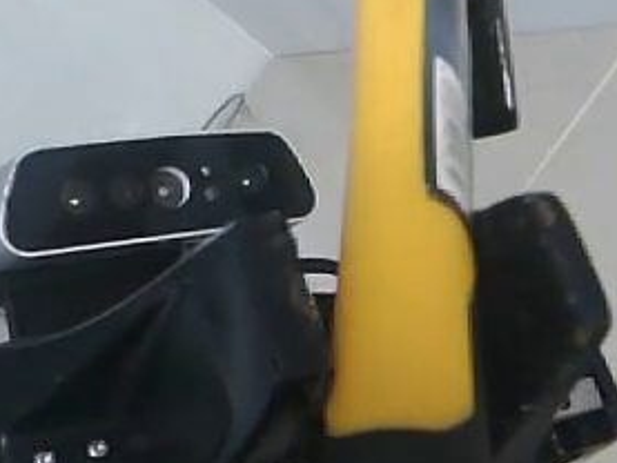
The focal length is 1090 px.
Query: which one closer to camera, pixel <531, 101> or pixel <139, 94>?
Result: Pixel <531, 101>.
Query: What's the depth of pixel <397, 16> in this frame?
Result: Around 13.9cm.
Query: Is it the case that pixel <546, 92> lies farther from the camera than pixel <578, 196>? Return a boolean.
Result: True
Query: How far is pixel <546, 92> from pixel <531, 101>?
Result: Around 1.8cm.
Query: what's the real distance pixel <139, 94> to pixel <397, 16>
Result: Around 173.2cm.
